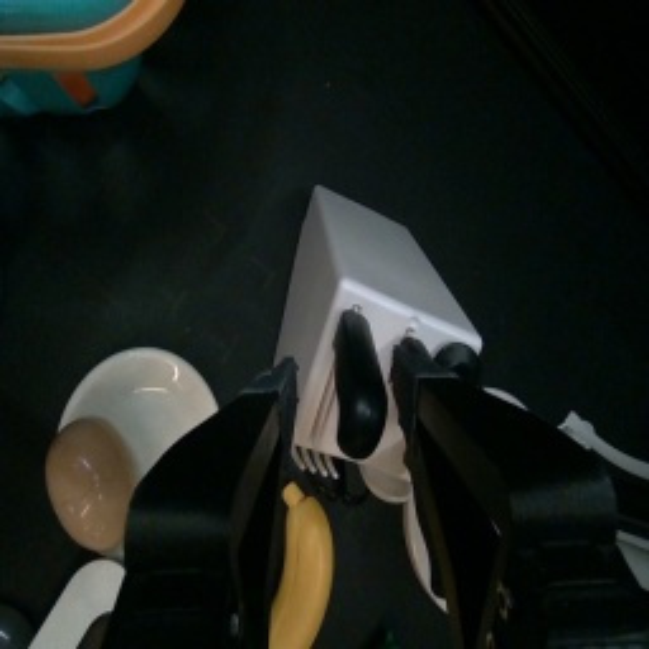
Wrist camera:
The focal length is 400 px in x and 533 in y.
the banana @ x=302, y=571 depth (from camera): 25.1 cm
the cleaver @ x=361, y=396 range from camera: 13.0 cm
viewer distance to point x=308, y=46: 31.1 cm
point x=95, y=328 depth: 25.6 cm
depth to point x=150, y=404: 25.7 cm
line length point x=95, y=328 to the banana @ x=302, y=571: 17.8 cm
